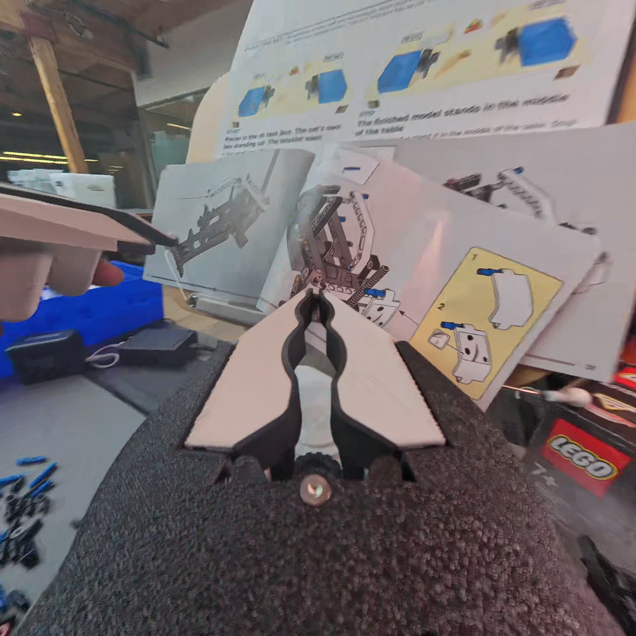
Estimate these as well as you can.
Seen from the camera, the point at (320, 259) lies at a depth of 18.4 cm.
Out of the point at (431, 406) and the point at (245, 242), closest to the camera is the point at (431, 406).
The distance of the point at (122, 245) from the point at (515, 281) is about 20.4 cm.
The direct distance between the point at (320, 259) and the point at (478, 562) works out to 16.4 cm.
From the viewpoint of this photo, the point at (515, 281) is 14.4 cm away.
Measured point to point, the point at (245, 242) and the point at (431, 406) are 20.3 cm apart.
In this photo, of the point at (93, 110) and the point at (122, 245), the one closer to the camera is the point at (122, 245).
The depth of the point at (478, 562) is 4.3 cm.
